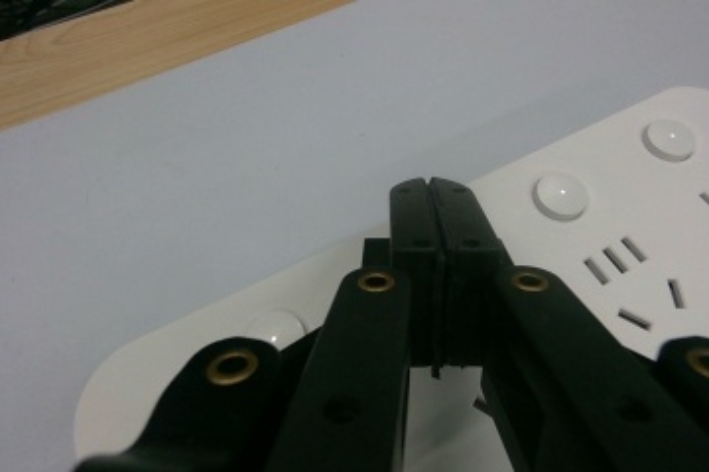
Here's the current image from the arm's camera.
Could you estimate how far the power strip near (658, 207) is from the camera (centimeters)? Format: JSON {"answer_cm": 11.8}
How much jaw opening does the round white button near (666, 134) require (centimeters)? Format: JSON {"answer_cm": 1.5}
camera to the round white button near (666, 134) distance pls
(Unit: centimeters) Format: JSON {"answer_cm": 12.8}
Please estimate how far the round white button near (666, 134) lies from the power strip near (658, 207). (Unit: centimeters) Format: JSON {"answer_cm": 2.7}
